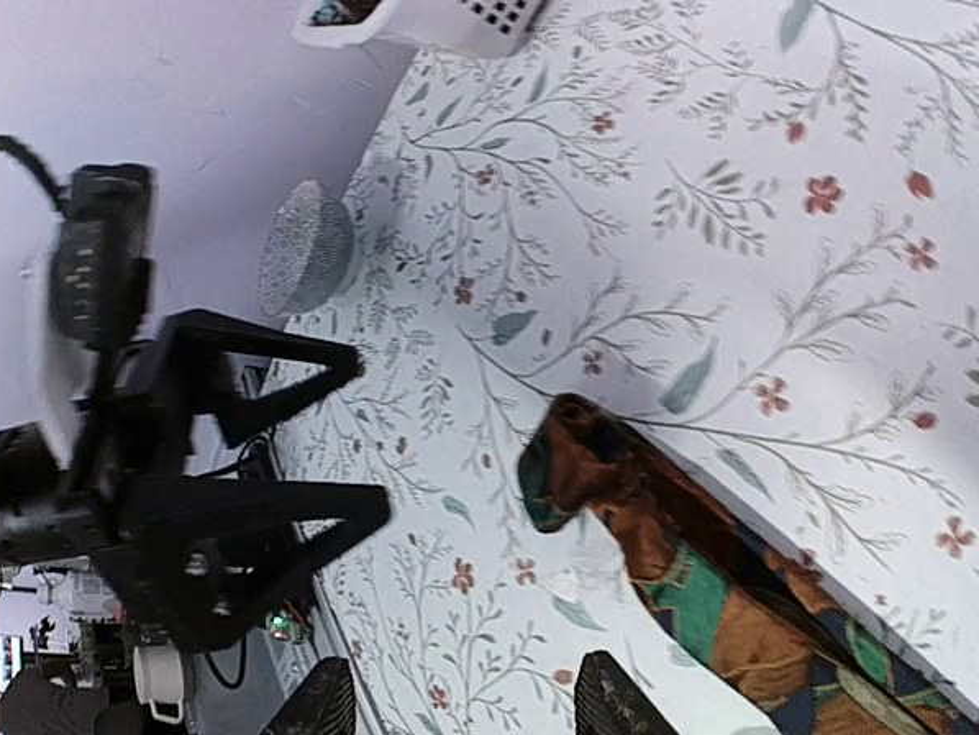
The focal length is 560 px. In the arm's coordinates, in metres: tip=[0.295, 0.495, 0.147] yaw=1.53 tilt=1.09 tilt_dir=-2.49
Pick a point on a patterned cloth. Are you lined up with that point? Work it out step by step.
Patterned cloth: pixel (746, 611)
Where the gripper would land if lowered straight down: (722, 609)
Gap right in the picture ~ 0.008 m
Gap up in the picture ~ -0.001 m
Picture right, in the arm's axes = (cos(yaw), sin(yaw)) = (cos(1.53), sin(1.53)) = (0.041, 0.999)
Picture up, in the arm's axes = (-sin(yaw), cos(yaw)) = (-0.999, 0.041)
Move = gap right * picture right + gap up * picture up = 0.008 * (0.041, 0.999) + (-0.001) * (-0.999, 0.041) = (0.001, 0.008) m
New position = tip + move = (0.295, 0.495) + (0.001, 0.008) = (0.296, 0.503) m
Length of the move = sqrt(0.001**2 + 0.008**2) = 0.008 m
Lined up (within 0.02 m)? 0.008 < 0.02, so yes
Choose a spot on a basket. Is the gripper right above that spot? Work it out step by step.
Basket: pixel (484, 28)
Where the gripper would land if lowered straight down: (722, 609)
Gap right in the picture ~ -0.071 m
Gap up in the picture ~ 0.324 m
Picture right, in the arm's axes = (cos(yaw), sin(yaw)) = (cos(1.53), sin(1.53)) = (0.041, 0.999)
Picture up, in the arm's axes = (-sin(yaw), cos(yaw)) = (-0.999, 0.041)
Move = gap right * picture right + gap up * picture up = -0.071 * (0.041, 0.999) + 0.324 * (-0.999, 0.041) = (-0.327, -0.058) m
New position = tip + move = (0.295, 0.495) + (-0.327, -0.058) = (-0.032, 0.437) m
Length of the move = sqrt((-0.327)**2 + (-0.058)**2) = 0.332 m
Lined up (within 0.02 m)? 0.332 >= 0.02, so no
